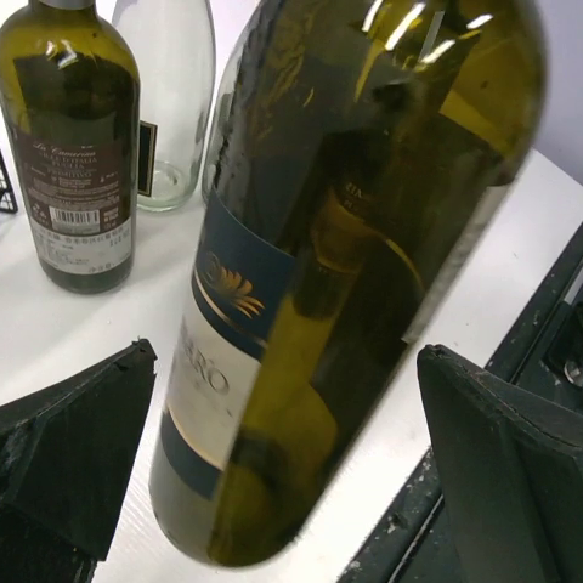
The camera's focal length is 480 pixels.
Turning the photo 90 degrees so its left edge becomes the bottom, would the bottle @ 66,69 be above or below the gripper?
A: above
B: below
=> B
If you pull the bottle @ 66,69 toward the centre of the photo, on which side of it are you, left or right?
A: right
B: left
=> A
